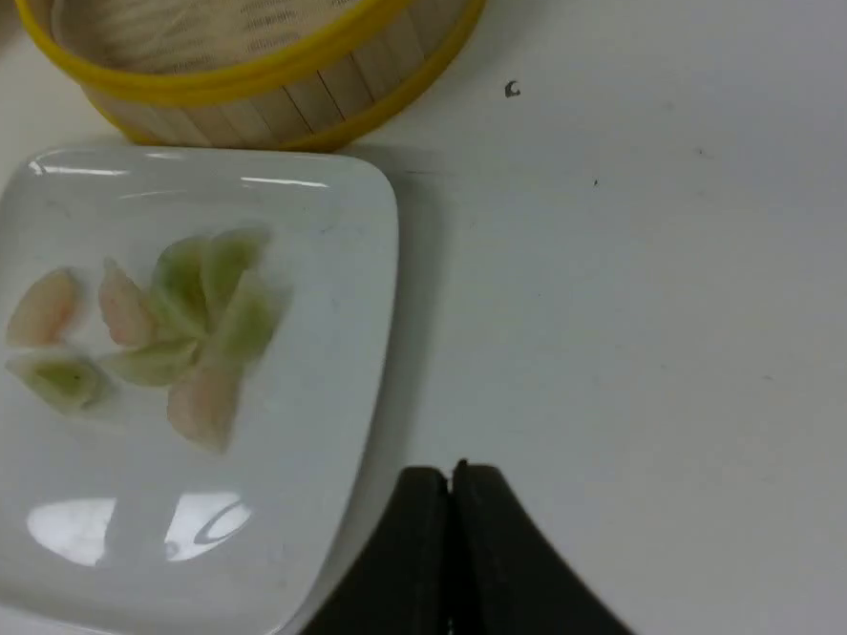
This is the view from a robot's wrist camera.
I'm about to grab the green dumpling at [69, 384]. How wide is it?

roughly 26mm

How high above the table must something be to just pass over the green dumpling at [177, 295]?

roughly 21mm

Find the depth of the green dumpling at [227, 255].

roughly 433mm

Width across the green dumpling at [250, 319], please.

roughly 26mm

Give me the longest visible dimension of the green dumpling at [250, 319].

roughly 42mm

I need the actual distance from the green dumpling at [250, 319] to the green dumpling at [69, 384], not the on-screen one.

roughly 101mm

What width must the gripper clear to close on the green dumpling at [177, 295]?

roughly 25mm

